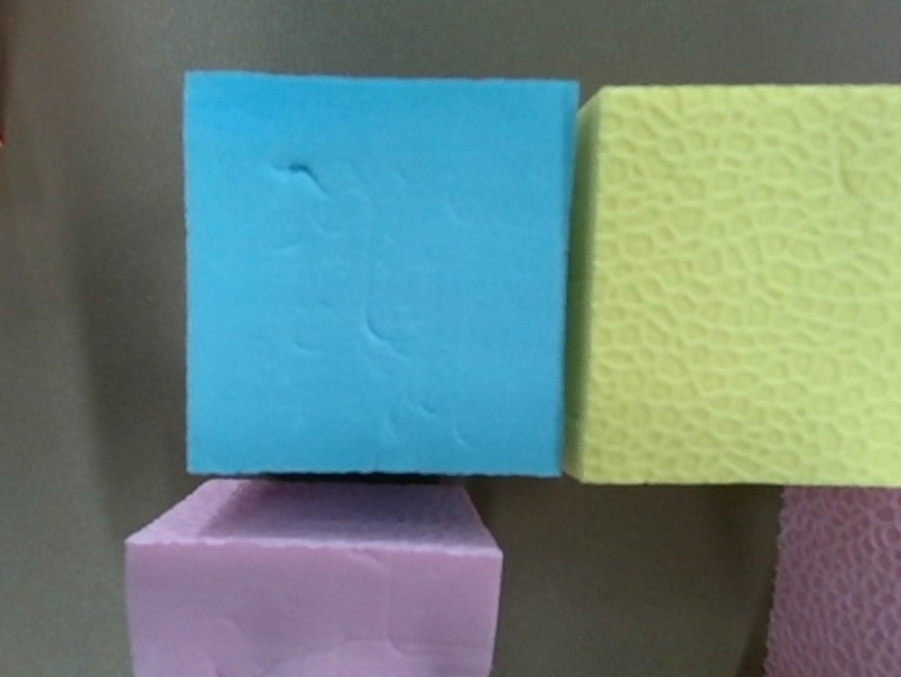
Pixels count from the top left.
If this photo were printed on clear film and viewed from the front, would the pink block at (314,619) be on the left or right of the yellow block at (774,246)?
left
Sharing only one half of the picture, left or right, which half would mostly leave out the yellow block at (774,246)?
left
